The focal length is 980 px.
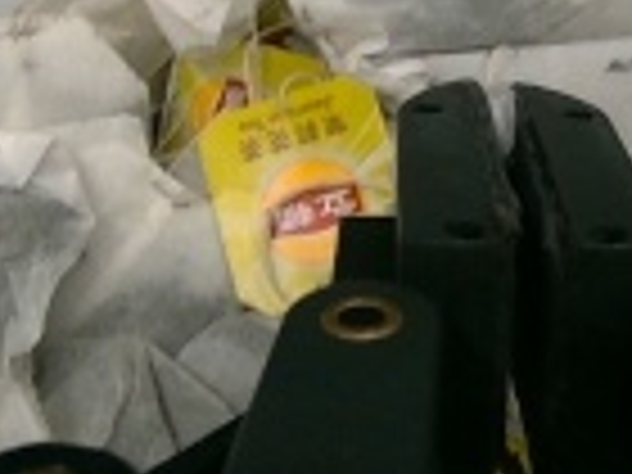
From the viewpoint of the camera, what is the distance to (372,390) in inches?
2.58

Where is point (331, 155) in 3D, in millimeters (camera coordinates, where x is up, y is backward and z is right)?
(13, -150, 3)

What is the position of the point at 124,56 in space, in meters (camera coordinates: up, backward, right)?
(0.030, -0.165, -0.032)

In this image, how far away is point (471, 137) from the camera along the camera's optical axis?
0.098 metres

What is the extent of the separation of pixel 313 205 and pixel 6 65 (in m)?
0.051

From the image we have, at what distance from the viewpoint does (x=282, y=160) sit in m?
0.151

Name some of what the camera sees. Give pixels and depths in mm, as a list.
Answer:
- yellow tag (304, 187): 149 mm

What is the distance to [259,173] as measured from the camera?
0.495 ft

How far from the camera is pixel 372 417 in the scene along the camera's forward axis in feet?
0.207

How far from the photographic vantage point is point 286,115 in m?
0.152

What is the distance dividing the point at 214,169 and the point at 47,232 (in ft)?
0.086

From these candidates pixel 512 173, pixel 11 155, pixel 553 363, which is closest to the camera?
pixel 553 363

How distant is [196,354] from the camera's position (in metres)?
0.143

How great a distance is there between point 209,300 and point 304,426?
89 millimetres

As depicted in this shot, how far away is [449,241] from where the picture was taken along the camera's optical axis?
7.9 cm

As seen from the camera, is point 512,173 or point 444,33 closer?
point 512,173

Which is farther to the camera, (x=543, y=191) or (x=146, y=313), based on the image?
(x=146, y=313)
